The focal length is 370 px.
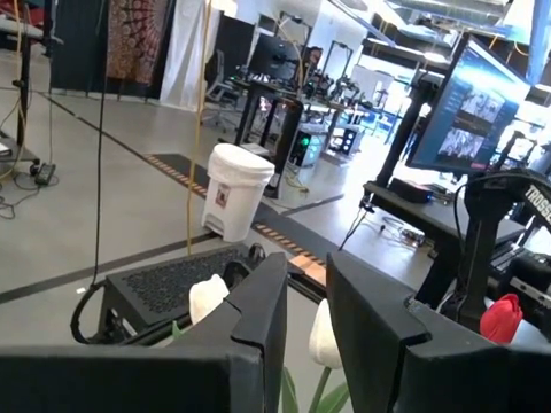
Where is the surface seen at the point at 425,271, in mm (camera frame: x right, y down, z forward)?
(1299, 563, 3228)

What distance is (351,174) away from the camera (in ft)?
17.646

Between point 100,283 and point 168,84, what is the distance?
472.4cm

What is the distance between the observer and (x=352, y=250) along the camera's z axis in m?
3.138

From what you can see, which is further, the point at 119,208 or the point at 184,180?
the point at 184,180

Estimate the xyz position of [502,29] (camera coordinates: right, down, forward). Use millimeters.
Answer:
(2864, -2242, 4704)

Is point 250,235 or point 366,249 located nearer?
point 250,235

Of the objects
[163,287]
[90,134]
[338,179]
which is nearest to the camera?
[163,287]

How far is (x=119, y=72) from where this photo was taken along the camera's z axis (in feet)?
16.286

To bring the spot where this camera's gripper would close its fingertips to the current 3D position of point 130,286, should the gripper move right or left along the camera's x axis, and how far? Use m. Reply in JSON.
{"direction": "left", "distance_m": 0.436}

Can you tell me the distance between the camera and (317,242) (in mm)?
3071

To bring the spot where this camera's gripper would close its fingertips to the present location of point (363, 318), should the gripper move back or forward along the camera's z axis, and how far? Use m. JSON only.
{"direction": "back", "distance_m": 0.035}

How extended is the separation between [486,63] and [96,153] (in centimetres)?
316.5

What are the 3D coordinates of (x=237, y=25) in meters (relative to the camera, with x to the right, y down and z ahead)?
(-0.560, -2.627, 5.402)

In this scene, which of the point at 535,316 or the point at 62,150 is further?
the point at 62,150

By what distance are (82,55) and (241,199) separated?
3416mm

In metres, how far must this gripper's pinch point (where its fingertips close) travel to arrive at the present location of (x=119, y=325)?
1.118

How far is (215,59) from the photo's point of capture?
5.365m

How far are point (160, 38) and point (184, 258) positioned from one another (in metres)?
4.776

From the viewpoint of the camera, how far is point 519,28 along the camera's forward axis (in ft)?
15.053

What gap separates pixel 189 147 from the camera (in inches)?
171.09

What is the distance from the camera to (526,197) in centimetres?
59.8

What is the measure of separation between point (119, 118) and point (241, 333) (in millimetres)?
4943

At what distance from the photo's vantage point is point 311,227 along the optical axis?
3.301 metres

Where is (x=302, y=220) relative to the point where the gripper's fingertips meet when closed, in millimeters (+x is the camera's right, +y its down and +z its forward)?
(236, 111, 3300)

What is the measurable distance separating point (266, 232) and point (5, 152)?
1910 mm

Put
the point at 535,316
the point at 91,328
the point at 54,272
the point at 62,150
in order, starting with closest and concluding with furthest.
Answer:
the point at 535,316
the point at 91,328
the point at 54,272
the point at 62,150
